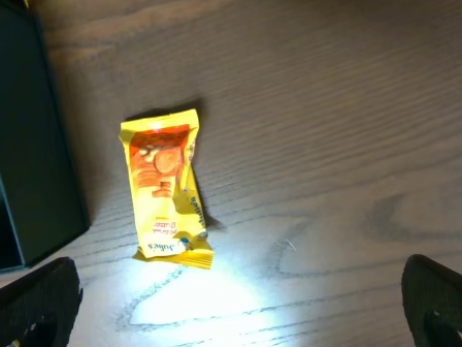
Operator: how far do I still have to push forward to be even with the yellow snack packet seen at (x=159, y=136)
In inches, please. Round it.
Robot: ~7 in
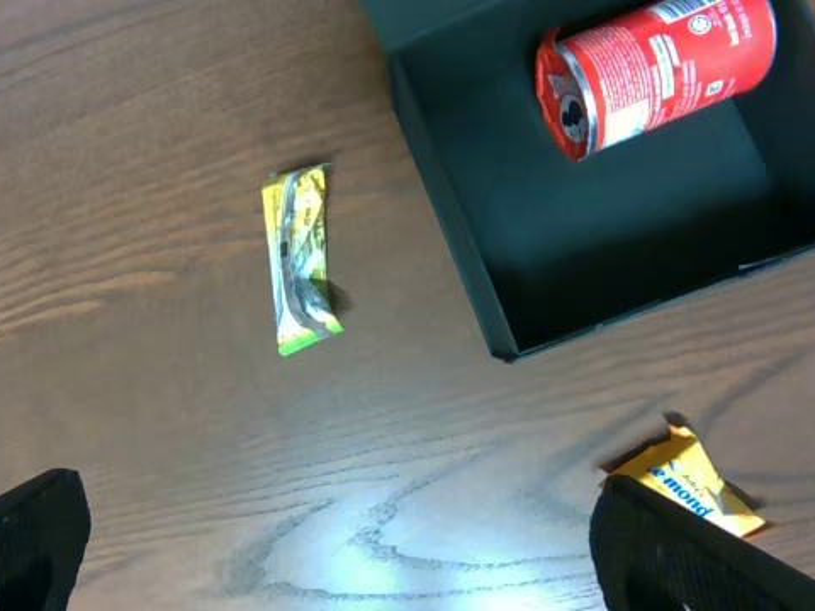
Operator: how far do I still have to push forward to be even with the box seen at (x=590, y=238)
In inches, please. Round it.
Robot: ~10 in
